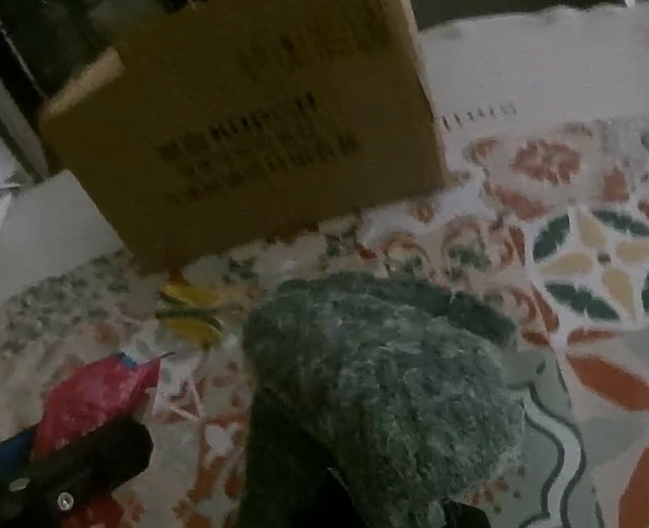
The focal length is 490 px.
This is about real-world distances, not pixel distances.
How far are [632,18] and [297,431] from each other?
61.4 centimetres

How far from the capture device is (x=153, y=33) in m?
0.36

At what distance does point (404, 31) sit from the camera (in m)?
0.23

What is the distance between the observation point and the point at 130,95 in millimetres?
259

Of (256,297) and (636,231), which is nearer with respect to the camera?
(636,231)

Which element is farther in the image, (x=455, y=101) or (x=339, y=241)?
(x=455, y=101)

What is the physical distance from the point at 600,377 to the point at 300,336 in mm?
148

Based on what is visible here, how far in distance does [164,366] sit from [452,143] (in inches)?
9.98

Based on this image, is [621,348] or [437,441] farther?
[621,348]

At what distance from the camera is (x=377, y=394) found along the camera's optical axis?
3.39 inches

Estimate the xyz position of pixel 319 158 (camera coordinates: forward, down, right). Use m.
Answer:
(0.292, -0.064, -0.004)

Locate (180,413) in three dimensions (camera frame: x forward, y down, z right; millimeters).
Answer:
(256, 81, -83)

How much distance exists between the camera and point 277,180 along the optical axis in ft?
1.00

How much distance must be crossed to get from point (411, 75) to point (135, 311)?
245 mm

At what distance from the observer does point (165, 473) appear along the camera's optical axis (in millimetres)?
230

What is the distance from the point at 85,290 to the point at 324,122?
259 mm

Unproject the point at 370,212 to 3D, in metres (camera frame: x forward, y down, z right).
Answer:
(0.319, -0.034, 0.030)

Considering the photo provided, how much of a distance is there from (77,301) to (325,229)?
230mm

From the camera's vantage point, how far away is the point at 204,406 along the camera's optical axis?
25.4cm

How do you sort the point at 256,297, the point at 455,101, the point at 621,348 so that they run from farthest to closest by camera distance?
the point at 455,101, the point at 256,297, the point at 621,348

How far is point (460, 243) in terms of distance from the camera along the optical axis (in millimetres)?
272

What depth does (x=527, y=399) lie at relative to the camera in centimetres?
19.2

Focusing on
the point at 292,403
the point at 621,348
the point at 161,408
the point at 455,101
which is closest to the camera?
the point at 292,403
